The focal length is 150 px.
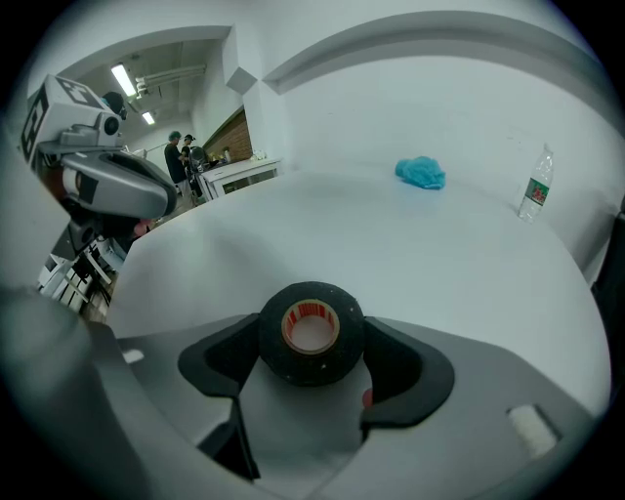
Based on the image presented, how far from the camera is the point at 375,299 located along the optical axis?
0.12m

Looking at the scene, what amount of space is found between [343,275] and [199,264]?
192mm

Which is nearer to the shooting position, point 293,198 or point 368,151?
point 293,198

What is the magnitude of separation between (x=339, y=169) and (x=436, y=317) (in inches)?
22.98

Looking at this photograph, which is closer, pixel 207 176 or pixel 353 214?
pixel 353 214

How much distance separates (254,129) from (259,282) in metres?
1.64

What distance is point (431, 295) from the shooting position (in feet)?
0.37

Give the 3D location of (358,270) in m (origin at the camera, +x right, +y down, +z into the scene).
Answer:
(0.046, 0.023, 0.147)

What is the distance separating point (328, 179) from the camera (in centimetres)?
42.7

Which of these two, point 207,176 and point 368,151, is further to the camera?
point 207,176

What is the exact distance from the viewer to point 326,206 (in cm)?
27.1

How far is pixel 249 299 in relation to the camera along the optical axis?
0.431 ft

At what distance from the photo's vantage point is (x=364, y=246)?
0.17 m

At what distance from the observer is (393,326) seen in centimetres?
8.2

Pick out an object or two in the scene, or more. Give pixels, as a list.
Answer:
- water bottle (532,196)

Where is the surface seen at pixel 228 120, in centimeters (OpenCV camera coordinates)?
(-132.0, -195.7, 166.5)

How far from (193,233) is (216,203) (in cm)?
16.2

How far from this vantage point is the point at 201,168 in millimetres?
1780
